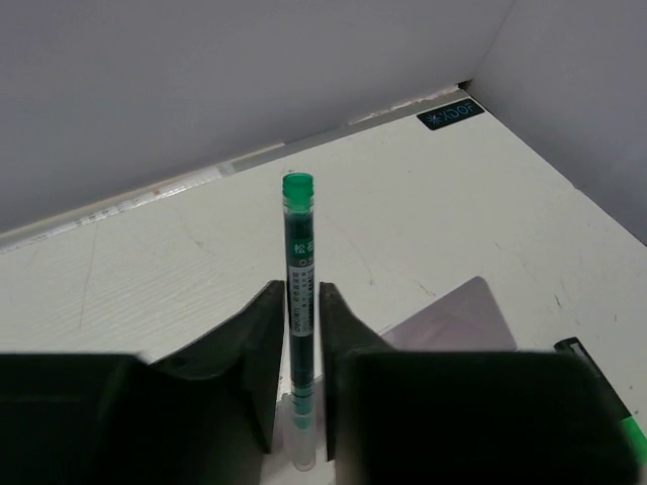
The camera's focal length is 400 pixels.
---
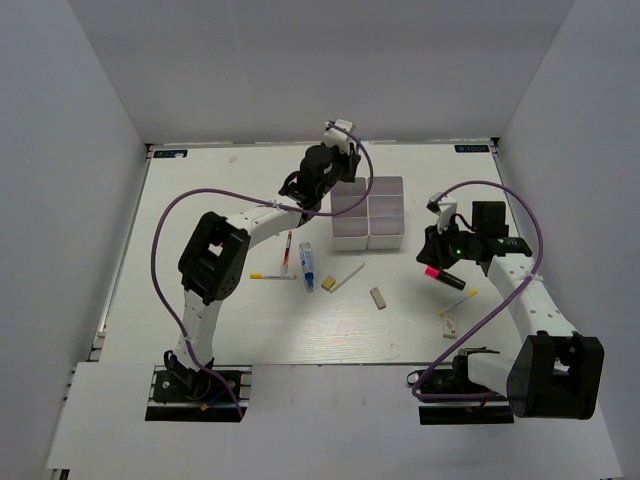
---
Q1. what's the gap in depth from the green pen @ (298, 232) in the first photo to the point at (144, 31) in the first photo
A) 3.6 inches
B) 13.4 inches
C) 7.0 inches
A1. C

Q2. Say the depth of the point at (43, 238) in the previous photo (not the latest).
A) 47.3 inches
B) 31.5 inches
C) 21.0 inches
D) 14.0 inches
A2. D

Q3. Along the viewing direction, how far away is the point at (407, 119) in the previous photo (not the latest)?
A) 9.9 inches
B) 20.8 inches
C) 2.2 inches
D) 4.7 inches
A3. B

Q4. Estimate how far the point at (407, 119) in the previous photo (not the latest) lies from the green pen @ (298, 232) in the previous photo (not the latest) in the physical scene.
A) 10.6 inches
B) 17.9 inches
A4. B

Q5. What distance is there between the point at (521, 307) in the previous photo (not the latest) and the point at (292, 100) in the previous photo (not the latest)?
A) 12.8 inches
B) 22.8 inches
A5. A

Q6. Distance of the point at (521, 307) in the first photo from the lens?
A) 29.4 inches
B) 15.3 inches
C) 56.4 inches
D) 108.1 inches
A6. B

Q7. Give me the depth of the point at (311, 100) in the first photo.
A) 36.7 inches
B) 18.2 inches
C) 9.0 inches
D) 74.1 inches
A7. B

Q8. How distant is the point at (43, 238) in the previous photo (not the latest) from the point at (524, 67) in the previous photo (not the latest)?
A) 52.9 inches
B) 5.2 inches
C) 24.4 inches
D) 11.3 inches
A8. C

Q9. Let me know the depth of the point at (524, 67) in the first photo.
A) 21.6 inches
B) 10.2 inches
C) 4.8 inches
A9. A

